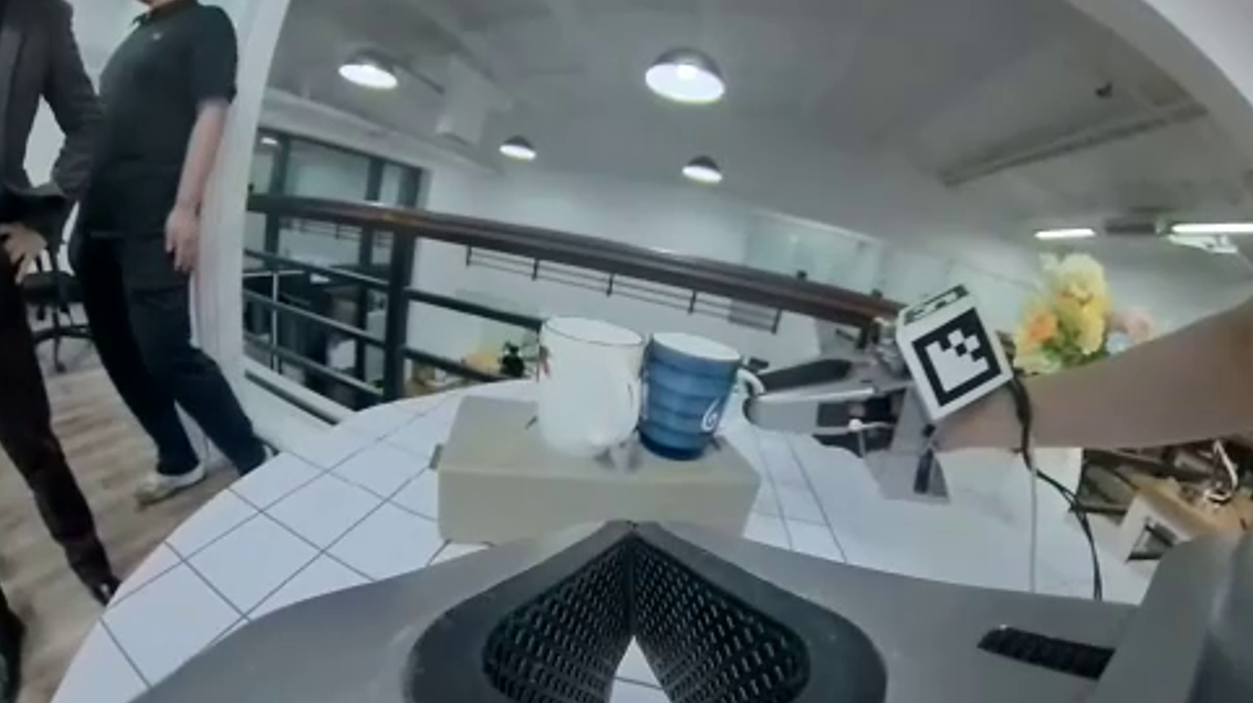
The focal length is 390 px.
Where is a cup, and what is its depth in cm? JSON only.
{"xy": [587, 358], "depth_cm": 25.7}
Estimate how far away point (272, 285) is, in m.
3.717
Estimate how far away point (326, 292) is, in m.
4.479
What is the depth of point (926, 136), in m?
3.997
